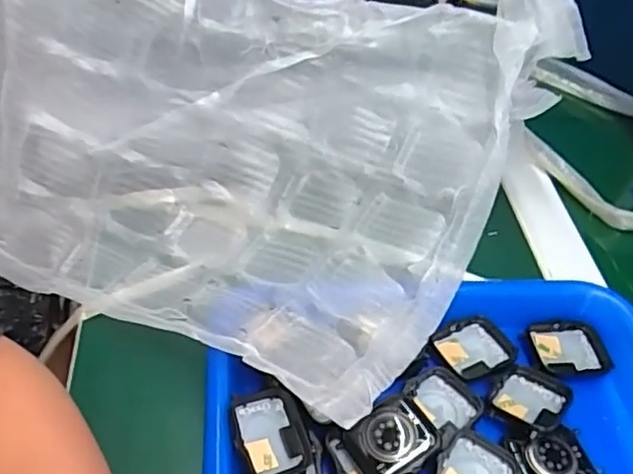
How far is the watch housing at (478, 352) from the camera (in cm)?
36.1
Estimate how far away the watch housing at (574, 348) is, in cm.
36.7
